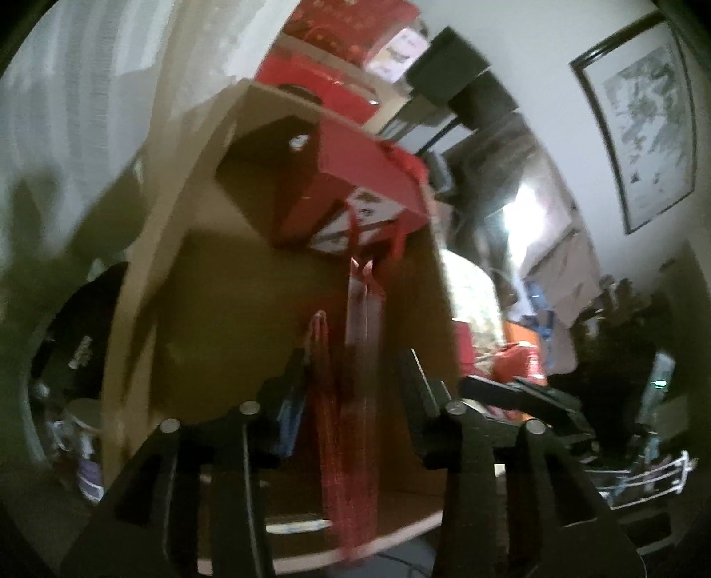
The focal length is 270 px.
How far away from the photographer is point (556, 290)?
142.5 cm

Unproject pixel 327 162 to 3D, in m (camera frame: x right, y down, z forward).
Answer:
(-0.021, -0.100, 0.205)

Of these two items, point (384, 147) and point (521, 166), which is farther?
point (521, 166)

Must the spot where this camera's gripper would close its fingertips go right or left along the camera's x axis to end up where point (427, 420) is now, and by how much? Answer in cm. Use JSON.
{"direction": "right", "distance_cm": 2.3}

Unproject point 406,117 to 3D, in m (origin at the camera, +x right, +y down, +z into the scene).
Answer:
(0.222, -0.705, 0.973)

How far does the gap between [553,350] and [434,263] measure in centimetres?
169.5

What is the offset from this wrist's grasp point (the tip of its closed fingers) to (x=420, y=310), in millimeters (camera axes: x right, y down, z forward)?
(65, -12, 128)

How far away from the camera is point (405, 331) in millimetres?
269

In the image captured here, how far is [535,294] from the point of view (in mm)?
1159

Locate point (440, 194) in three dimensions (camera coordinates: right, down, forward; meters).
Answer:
(0.335, -0.355, 0.974)

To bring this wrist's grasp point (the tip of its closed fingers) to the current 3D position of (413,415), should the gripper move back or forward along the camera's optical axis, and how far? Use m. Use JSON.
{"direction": "back", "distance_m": 0.046}

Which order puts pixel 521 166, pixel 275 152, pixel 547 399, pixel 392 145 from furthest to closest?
pixel 521 166 > pixel 275 152 > pixel 392 145 > pixel 547 399

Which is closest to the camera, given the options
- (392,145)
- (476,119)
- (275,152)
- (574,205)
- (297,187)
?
(297,187)

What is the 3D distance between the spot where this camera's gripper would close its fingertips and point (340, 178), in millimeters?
144

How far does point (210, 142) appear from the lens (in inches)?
6.55

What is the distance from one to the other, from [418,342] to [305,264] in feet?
0.478

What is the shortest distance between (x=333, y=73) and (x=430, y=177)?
0.708 meters

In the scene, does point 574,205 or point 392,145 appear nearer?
point 392,145

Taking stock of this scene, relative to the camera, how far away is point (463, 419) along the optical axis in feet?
0.234

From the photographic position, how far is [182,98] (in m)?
0.191

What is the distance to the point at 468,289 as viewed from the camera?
1.649 ft

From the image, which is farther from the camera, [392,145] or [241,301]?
[392,145]

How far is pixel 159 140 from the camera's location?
0.230 m

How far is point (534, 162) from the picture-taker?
0.846 meters

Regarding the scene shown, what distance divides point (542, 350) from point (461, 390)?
1.388 metres

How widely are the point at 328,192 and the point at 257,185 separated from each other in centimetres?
13.2

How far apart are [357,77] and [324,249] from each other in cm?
48.1
